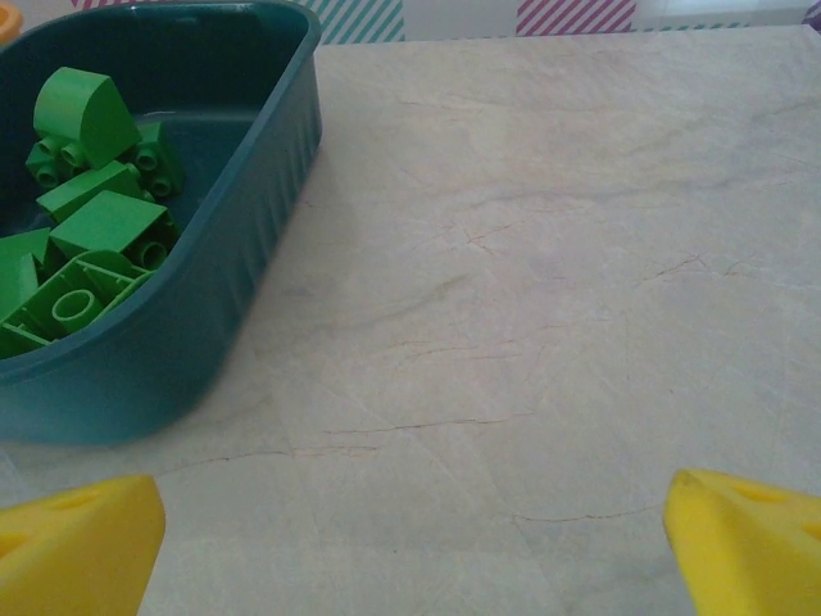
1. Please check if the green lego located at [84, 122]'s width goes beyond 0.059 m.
No.
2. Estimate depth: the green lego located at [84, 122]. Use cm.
22 cm.
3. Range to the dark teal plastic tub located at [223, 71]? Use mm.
292 mm.
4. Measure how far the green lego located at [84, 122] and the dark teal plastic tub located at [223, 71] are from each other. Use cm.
10 cm.
